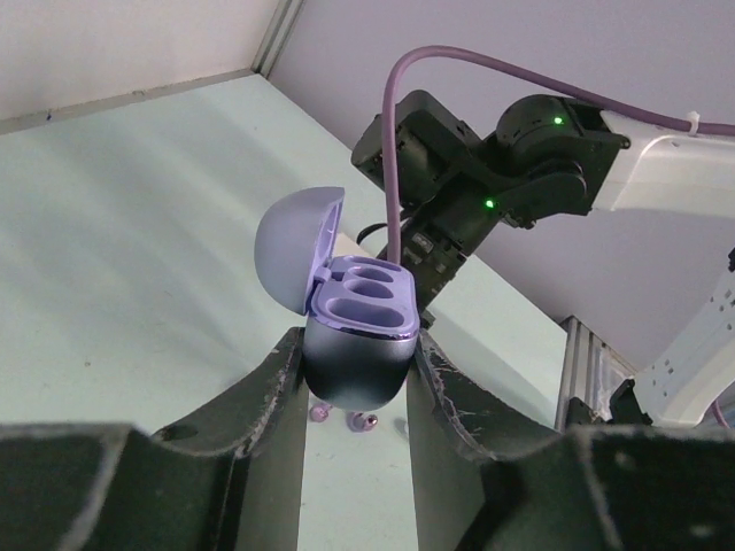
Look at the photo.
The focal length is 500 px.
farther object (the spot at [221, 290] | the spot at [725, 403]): spot at [725, 403]
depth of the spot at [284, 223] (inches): 4.7
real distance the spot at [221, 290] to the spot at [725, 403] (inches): 33.6
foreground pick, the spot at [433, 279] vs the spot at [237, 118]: spot at [433, 279]
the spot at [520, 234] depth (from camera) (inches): 34.3
